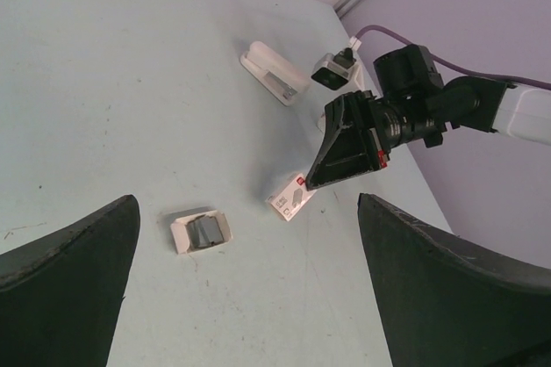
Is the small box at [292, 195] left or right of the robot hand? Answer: Right
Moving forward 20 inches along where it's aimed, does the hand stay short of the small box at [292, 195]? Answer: No
